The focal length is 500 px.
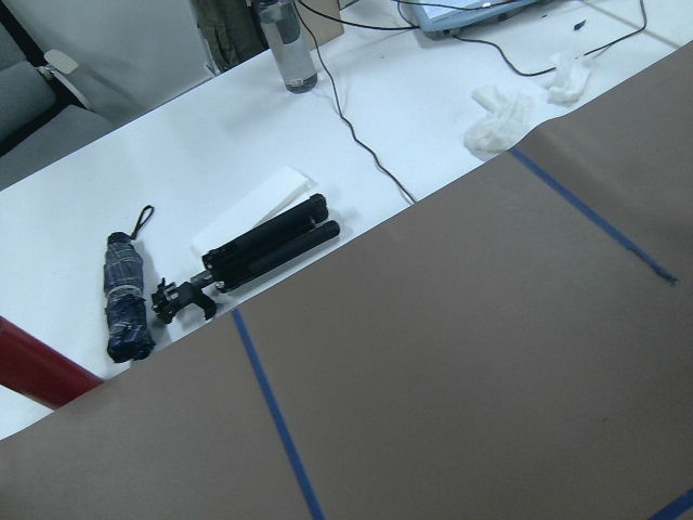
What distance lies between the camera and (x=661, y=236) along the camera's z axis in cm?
52.2

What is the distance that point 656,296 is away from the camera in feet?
1.601

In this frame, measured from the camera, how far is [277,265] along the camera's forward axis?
2.496 ft

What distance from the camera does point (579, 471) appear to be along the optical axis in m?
0.419

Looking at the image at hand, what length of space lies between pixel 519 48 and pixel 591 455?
74.8 cm

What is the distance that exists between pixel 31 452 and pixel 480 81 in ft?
2.825

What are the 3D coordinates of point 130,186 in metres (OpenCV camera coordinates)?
(-0.424, -0.149, 0.987)

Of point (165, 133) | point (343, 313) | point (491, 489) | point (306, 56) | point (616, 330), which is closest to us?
point (491, 489)

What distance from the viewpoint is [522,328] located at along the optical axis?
50.5 centimetres

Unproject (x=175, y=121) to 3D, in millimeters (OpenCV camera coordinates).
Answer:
(-366, -302, 1077)

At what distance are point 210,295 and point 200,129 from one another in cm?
42.8

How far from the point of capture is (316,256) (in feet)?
2.507

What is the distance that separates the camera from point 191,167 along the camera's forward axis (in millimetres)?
971

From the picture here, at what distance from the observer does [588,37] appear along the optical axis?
2.895 feet

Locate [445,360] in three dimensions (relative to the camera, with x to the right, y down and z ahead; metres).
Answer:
(0.099, 0.098, 0.506)

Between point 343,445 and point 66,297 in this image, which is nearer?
point 343,445

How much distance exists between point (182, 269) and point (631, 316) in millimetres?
638

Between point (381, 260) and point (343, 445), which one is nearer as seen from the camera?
point (343, 445)

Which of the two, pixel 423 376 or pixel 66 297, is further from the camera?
pixel 66 297

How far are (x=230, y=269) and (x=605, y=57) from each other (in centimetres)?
70.9

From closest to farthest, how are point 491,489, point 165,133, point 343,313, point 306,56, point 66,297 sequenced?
point 491,489
point 343,313
point 66,297
point 306,56
point 165,133

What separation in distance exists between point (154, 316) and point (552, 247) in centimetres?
57.5

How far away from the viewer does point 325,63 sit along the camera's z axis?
3.459ft
